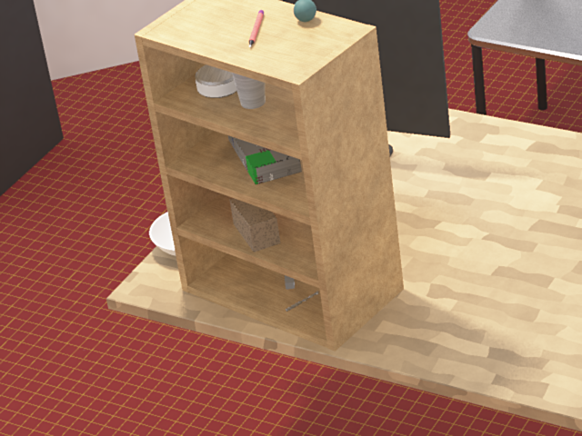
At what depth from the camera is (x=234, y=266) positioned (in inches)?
155.48

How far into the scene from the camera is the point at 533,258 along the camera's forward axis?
3.881 metres

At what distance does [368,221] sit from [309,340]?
0.266m

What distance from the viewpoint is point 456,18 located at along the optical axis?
20.579 feet

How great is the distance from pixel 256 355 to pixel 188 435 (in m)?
0.331

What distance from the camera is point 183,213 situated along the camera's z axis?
383.4 centimetres

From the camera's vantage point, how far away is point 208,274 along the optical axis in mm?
3936

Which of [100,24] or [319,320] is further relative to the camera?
[100,24]

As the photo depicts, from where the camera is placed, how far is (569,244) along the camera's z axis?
12.807 feet

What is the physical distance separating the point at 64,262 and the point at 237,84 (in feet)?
6.336

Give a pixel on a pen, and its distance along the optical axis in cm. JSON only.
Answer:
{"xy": [255, 27], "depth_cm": 354.0}

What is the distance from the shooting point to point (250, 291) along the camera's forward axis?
152.50 inches

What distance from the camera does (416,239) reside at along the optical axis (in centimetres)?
398.2

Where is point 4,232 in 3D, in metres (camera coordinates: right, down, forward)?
(-0.825, 0.041, 5.564)

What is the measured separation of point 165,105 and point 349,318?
21.20 inches

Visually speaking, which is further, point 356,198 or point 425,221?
point 425,221

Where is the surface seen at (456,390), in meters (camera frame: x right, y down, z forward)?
(0.307, 0.319, 3.584)

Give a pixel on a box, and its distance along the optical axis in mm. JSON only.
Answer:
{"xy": [255, 224], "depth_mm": 3699}

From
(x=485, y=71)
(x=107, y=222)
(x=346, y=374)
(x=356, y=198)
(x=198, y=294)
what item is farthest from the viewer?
(x=485, y=71)
